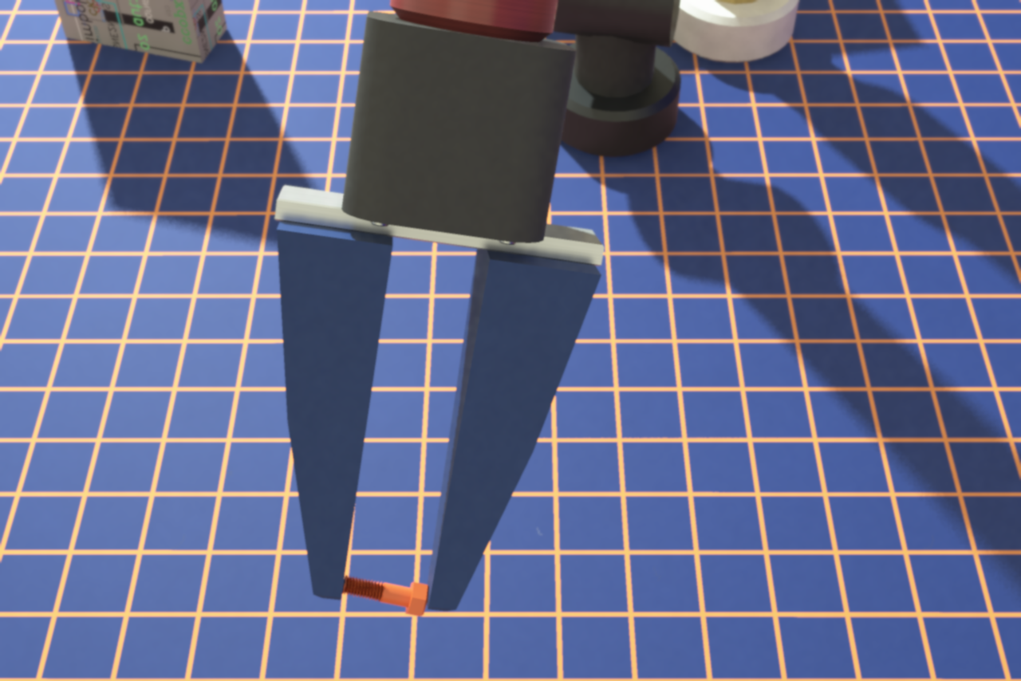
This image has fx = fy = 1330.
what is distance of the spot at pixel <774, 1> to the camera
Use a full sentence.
The camera is separated from the spot at pixel <774, 1> by 0.848 metres.
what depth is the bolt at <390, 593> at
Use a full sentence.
The bolt at <390, 593> appears at a camera distance of 0.397 metres.
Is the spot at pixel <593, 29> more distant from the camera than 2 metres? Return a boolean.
false
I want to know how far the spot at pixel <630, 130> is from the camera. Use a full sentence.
Relative to the camera, the spot at pixel <630, 130> sits at a depth of 0.784 metres.
